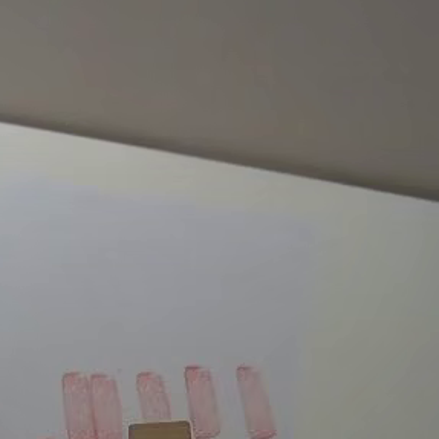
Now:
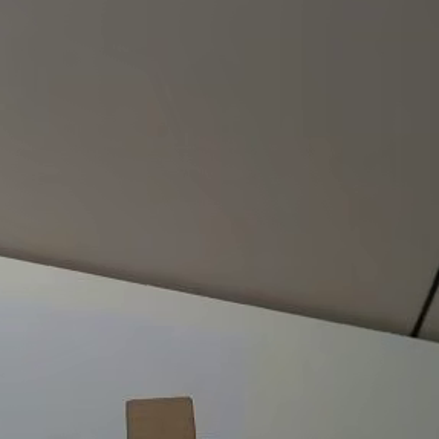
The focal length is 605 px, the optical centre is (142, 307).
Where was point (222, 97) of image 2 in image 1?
out of view
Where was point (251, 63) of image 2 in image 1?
out of view
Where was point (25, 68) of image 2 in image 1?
out of view
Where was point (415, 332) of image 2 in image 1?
out of view
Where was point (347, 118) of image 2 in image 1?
out of view
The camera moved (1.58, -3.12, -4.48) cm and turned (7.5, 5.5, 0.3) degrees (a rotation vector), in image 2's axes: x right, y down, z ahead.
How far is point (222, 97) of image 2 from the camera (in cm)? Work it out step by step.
Same point in image 1: out of view, so can't triangulate
Depth: about 38.1 cm
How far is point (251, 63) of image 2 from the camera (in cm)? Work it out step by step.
Same point in image 1: out of view, so can't triangulate
Depth: about 36.4 cm
